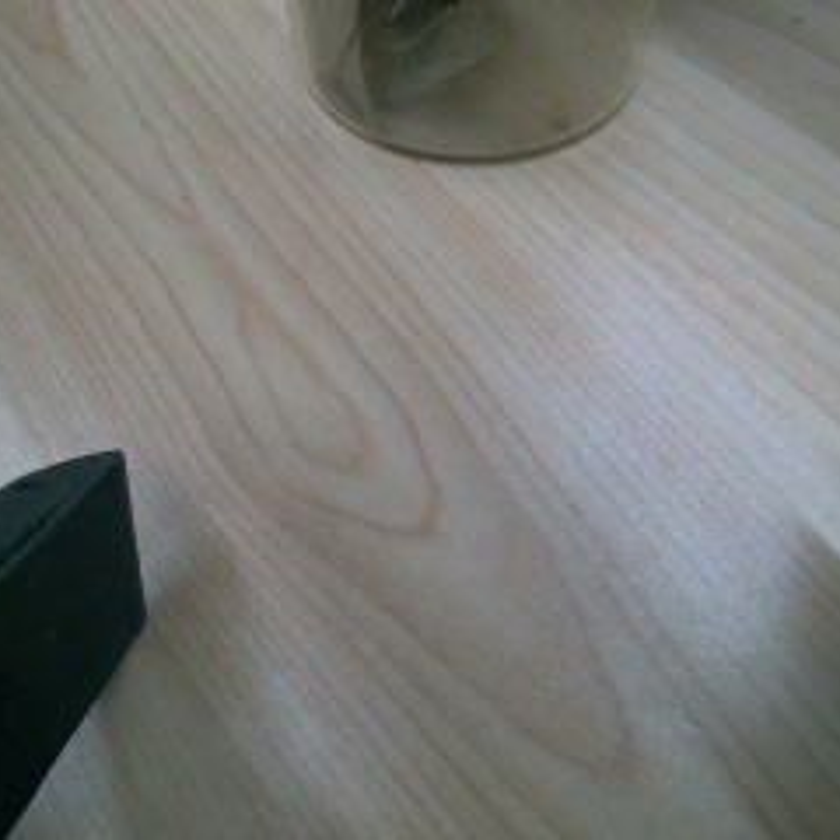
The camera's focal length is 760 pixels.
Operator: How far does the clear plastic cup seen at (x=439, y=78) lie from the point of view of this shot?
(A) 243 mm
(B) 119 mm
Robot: (B)
